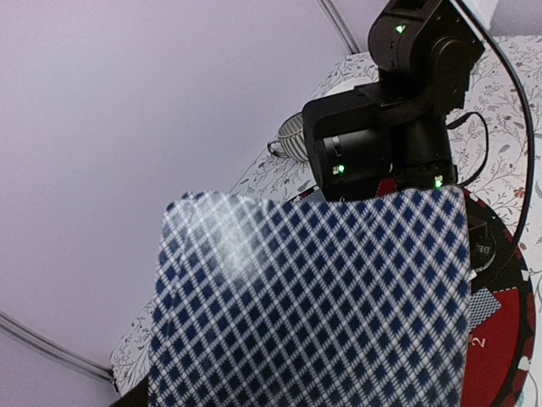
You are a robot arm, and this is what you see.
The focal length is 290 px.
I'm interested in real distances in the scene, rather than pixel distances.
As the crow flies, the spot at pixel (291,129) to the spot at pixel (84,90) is 43.3 cm.
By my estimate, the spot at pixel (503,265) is 23.8 cm from the camera.
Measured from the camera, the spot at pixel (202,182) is 65.2 cm away.
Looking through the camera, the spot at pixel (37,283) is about 44.8 cm away.
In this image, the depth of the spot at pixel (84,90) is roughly 46.0 cm.
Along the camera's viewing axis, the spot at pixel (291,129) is 58.3 cm out.
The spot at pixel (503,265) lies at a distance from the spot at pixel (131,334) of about 69.4 cm.
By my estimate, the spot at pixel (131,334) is 56.0 cm from the camera.
